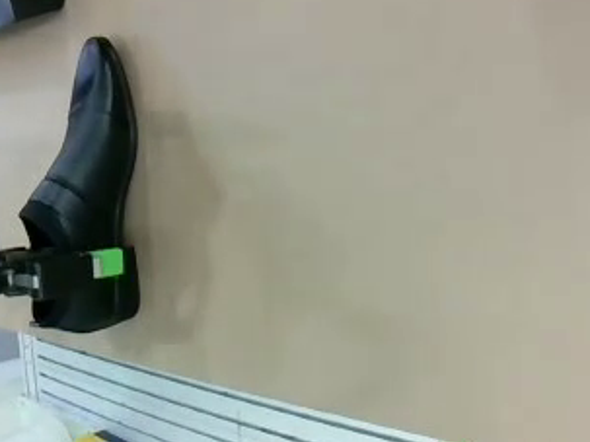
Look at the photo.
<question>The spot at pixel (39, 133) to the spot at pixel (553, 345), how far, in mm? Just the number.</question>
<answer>585</answer>
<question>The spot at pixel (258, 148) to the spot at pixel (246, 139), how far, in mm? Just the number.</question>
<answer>15</answer>
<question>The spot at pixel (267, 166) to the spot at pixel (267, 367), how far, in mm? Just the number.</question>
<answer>160</answer>
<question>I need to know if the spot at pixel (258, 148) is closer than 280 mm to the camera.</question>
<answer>No</answer>
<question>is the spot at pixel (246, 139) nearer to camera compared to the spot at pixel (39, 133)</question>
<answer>Yes</answer>
